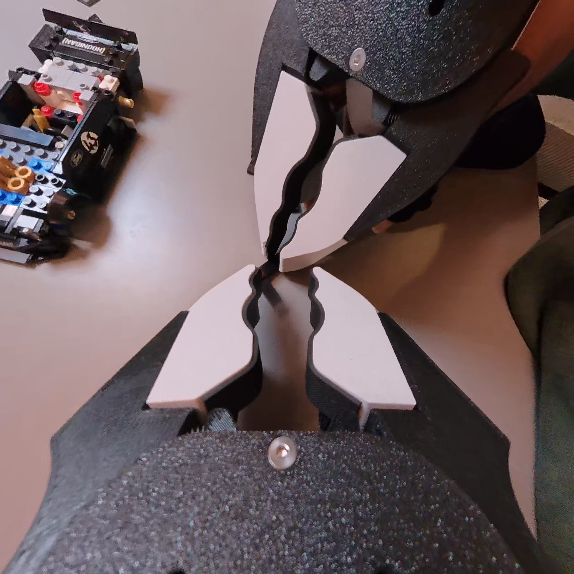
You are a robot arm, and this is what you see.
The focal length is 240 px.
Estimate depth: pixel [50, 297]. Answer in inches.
5.7
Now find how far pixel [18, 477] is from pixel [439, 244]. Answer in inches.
11.3
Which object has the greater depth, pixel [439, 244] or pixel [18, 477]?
pixel [439, 244]
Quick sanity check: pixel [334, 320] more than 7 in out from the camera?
No
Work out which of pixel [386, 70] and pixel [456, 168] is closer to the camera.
pixel [386, 70]
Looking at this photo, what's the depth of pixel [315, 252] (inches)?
5.0
